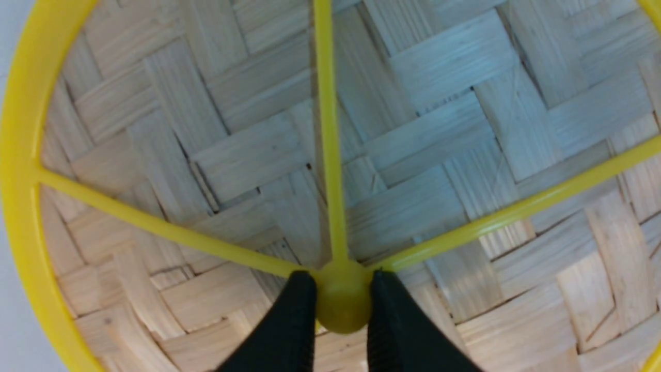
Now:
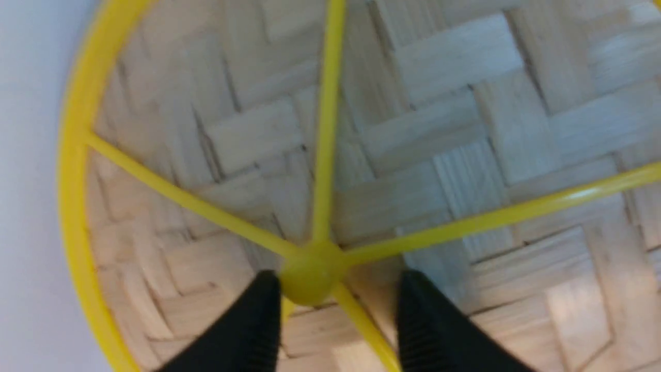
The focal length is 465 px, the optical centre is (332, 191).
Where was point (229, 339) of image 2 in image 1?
on the gripper
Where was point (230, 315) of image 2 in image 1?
on the gripper
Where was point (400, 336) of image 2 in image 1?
on the gripper
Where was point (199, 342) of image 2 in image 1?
on the gripper
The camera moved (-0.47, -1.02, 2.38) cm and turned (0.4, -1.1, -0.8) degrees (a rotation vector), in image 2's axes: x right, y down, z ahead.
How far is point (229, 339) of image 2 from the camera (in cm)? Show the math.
Same point in image 1: it moves with the camera, so can't triangulate
Depth ≈ 8.3 cm
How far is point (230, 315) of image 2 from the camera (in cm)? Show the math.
Same point in image 1: it moves with the camera, so can't triangulate
Depth ≈ 9.2 cm
